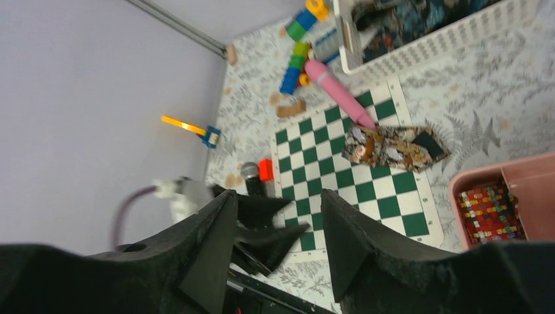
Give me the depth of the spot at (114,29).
30.1 in
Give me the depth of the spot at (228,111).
34.9 in
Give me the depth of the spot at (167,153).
35.0 in
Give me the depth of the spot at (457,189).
15.1 in
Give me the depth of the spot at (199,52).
38.1 in
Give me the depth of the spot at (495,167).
13.8 in
